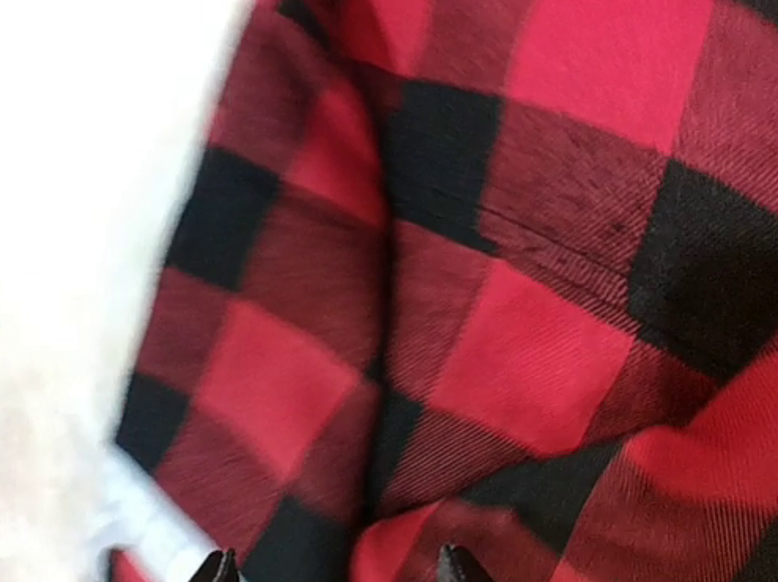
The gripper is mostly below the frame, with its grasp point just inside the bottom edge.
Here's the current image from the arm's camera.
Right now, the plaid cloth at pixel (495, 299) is 69mm from the gripper tips.
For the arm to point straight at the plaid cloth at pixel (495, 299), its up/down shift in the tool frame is 37mm up.
